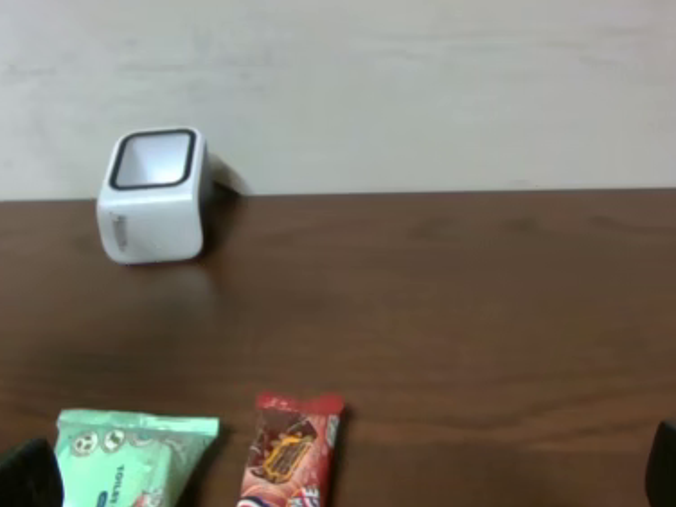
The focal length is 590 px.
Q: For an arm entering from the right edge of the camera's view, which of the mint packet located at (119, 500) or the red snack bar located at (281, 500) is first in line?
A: the red snack bar
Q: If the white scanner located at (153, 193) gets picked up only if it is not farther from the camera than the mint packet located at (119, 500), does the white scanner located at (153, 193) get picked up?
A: no
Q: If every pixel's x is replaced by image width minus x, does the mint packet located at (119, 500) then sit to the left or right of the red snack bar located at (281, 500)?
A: right
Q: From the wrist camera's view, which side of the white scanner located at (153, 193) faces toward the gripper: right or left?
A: right
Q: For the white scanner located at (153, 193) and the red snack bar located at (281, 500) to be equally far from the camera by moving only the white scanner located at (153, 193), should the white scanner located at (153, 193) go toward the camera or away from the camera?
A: toward the camera
